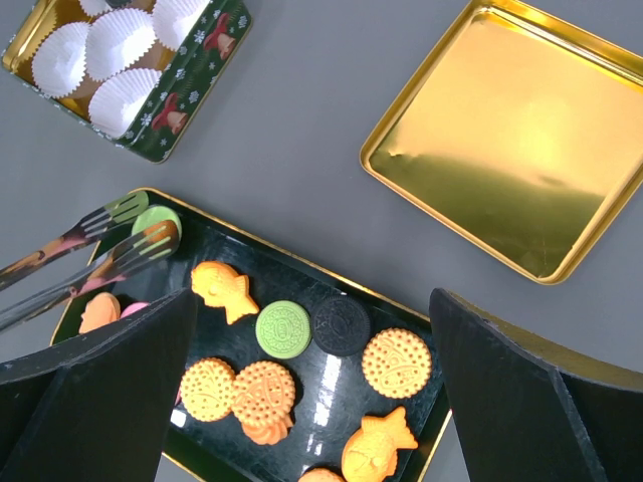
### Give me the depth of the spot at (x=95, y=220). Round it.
~33 cm.

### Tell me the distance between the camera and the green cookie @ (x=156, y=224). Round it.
~33 cm.

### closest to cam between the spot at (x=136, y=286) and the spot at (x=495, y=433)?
The spot at (x=495, y=433).

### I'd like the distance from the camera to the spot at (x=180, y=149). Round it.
~36 cm.

